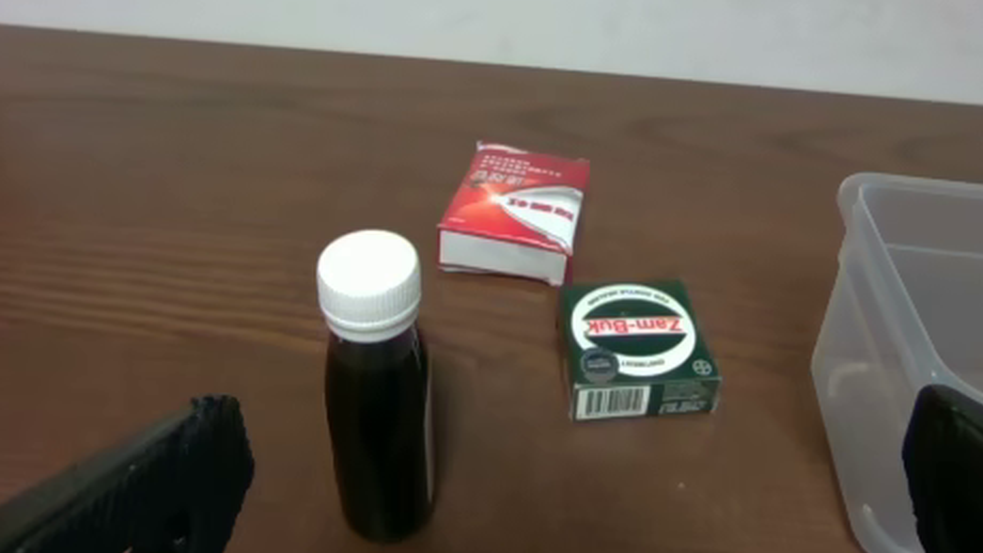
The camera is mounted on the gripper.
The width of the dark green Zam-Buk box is 61 millimeters.
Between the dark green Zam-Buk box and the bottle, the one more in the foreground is the bottle.
